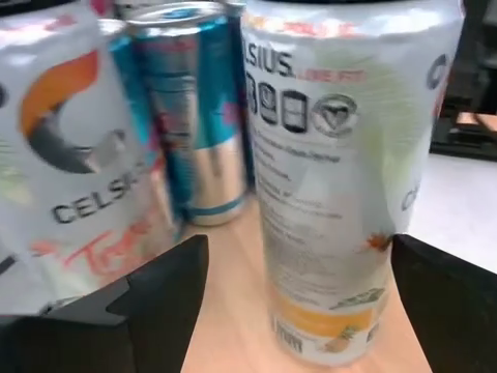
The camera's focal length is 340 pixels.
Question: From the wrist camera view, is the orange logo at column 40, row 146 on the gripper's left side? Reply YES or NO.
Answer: YES

